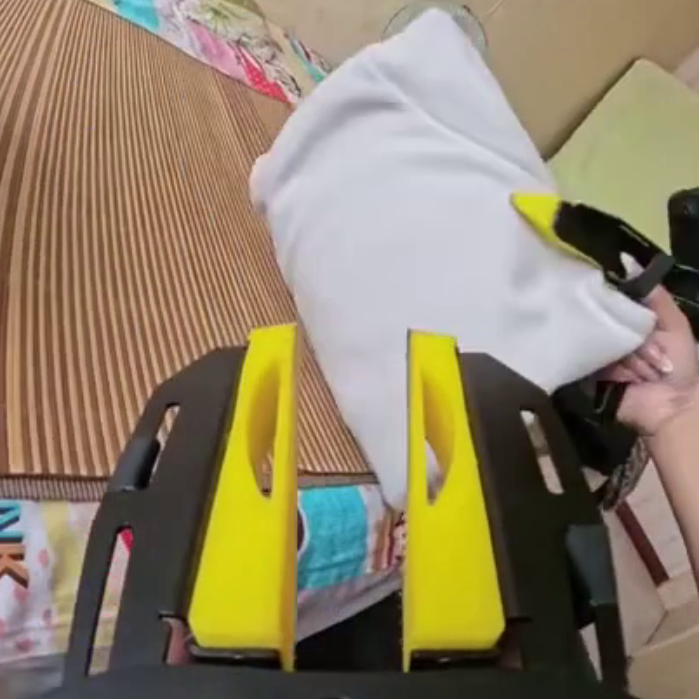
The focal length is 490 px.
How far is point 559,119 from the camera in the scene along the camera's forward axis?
2.50 metres

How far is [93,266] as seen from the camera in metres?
0.35

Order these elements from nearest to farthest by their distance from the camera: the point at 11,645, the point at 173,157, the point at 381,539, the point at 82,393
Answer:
the point at 11,645 → the point at 82,393 → the point at 381,539 → the point at 173,157

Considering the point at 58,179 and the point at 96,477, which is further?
the point at 58,179

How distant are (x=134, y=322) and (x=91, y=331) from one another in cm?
4.0

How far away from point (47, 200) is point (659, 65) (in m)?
3.34

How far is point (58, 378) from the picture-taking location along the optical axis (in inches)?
10.81

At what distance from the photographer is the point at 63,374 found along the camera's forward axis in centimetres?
27.9

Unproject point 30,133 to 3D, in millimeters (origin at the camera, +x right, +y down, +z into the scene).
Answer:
(-311, -208, 390)

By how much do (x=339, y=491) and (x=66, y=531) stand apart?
0.695 feet

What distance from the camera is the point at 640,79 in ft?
7.35

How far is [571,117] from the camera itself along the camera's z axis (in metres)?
2.51

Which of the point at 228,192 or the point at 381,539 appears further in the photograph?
the point at 228,192

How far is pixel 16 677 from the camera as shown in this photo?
0.19 meters

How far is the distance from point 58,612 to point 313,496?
198 millimetres

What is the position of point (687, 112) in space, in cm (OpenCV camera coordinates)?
(181.5, -127.6, 207.2)

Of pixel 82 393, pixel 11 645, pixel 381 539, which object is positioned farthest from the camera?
pixel 381 539

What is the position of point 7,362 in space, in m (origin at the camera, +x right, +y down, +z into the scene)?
(-0.204, 0.008, 0.253)

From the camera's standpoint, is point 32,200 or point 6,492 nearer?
point 6,492

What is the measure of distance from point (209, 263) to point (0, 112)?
0.871ft

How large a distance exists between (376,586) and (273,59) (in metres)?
1.36

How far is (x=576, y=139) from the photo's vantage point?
2.50 meters

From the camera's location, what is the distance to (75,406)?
0.27 metres
